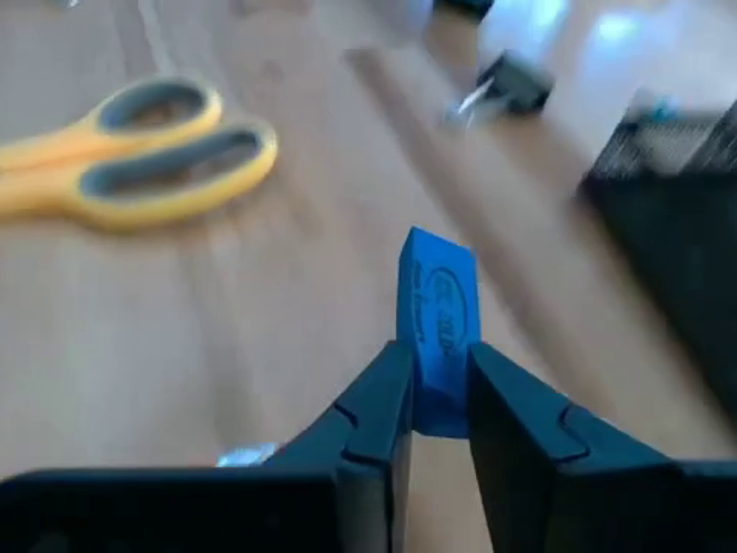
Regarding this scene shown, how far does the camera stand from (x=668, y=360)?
0.164m

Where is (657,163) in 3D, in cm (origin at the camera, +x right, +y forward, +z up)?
(12.8, 21.2, 5.0)

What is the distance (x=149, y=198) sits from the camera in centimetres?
16.8

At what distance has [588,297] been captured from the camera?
177 mm

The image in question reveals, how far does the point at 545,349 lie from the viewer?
16.1cm

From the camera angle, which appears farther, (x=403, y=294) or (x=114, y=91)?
(x=114, y=91)

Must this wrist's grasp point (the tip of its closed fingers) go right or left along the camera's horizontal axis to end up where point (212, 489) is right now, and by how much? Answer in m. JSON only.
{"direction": "left", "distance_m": 0.027}

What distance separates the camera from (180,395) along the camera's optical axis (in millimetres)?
140

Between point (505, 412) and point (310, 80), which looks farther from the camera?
point (310, 80)

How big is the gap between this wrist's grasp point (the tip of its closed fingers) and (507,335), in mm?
62

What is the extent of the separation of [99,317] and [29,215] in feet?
0.161

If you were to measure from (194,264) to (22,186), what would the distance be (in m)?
0.061

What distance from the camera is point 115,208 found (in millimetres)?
164

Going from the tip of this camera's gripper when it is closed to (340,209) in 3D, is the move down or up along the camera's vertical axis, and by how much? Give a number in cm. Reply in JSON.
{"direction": "up", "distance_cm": 4.4}

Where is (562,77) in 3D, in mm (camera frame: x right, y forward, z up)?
(106, 264, 108)

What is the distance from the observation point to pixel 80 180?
0.555 ft

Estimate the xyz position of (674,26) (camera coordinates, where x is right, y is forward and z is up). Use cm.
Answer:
(20.5, 32.1, 16.7)

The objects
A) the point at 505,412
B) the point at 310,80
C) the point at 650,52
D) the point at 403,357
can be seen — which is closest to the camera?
the point at 505,412

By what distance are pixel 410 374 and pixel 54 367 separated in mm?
108

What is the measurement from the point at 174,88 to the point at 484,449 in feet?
0.626

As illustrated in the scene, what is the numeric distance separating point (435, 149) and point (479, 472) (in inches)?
6.14

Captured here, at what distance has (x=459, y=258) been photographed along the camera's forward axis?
4.82 inches

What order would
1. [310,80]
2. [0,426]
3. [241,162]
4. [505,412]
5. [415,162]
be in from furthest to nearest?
[310,80], [415,162], [241,162], [0,426], [505,412]

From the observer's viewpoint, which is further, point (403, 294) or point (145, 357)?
point (145, 357)

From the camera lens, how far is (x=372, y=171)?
0.202 metres

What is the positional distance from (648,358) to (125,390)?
0.537 ft

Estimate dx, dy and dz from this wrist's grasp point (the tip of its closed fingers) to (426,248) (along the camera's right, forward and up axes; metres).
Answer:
(-0.002, 0.012, 0.026)
